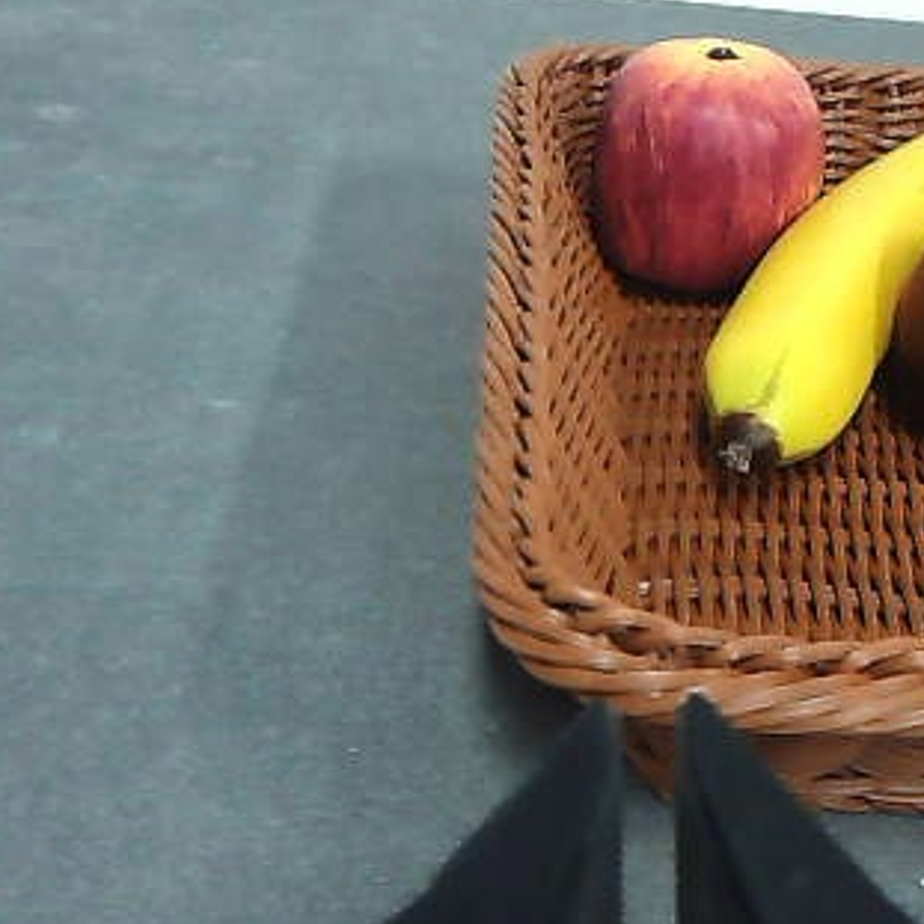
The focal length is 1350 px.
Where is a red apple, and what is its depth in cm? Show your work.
Position in the image: (708, 161)
Endpoints: (702, 293), (716, 41)
Apparent span = sqrt((716 - 702)^2 + (293 - 41)^2) = 252 px
Actual span: about 7.4 cm
Distance = focal length * actual span / apparent span = 1350 * 7.4 / 252 = 39.6 cm
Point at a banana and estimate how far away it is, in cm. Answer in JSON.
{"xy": [800, 340], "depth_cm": 32.9}
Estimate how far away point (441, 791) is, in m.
0.260
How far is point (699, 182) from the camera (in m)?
0.382
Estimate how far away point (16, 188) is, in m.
0.450
